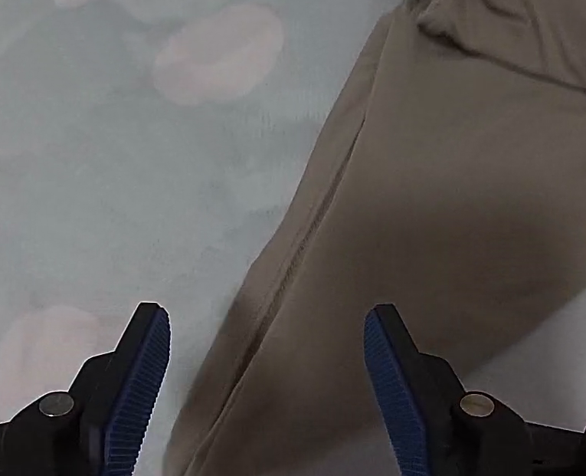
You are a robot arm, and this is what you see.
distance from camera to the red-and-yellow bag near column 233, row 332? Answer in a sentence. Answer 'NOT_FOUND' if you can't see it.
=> NOT_FOUND
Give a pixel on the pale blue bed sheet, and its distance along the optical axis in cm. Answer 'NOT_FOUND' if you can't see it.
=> column 20, row 162, 20.4 centimetres
